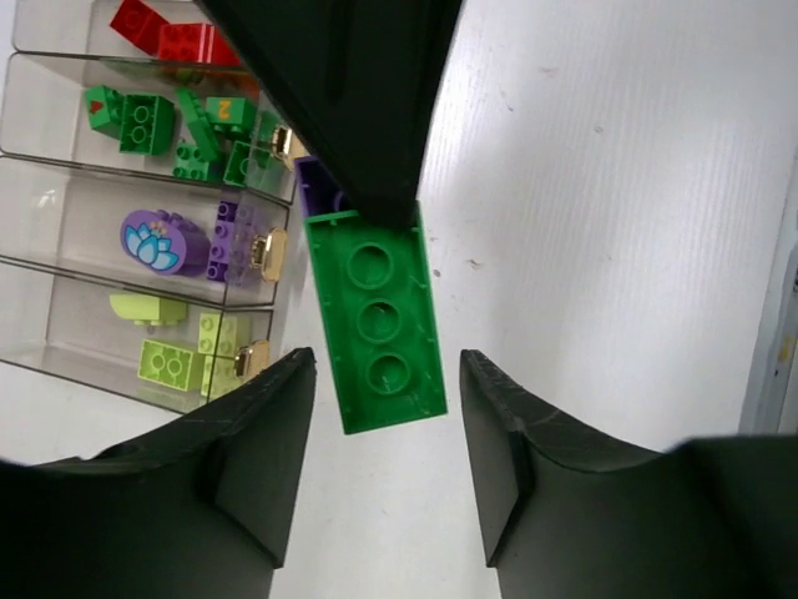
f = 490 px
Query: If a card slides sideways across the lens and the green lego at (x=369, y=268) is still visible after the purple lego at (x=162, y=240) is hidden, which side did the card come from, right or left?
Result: Left
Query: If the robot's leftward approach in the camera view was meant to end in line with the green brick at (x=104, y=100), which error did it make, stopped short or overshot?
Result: Stopped short
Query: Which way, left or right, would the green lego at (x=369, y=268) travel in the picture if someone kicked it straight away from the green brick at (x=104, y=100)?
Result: Right
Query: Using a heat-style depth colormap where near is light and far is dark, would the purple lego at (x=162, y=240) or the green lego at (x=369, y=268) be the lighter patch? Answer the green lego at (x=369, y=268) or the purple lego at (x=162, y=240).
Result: The green lego
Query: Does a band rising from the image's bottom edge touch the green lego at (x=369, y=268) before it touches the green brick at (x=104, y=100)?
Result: Yes
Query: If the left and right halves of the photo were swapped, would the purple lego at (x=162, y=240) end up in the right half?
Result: Yes
